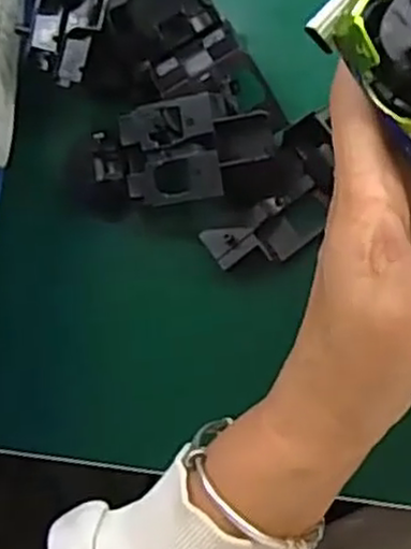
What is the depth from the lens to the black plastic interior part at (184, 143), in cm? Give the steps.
Edges: (90, 163), (279, 136)
Real span parallel to the image plane ≈ 8.4 cm
Span in pixels = √((279 - 90)² + (163 - 136)²) = 191 px
Focal length ≈ 760 px
Distance = focal length × real span / span in pixels = 760 × 8.4 / 191 = 33.4 cm
